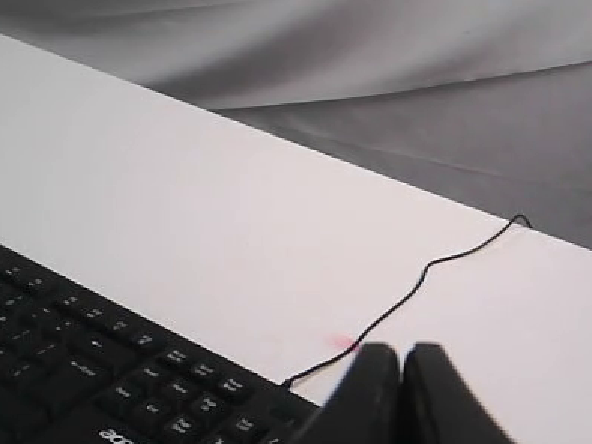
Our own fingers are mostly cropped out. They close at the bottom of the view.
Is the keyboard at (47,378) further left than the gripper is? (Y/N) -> Y.
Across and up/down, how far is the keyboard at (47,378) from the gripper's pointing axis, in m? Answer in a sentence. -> The sideways and vertical offset from the gripper's axis to the keyboard at (47,378) is 0.172 meters left and 0.129 meters down.
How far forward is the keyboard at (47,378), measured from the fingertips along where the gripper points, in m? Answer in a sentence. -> The forward offset of the keyboard at (47,378) from the gripper's fingertips along the tool axis is 0.226 meters.
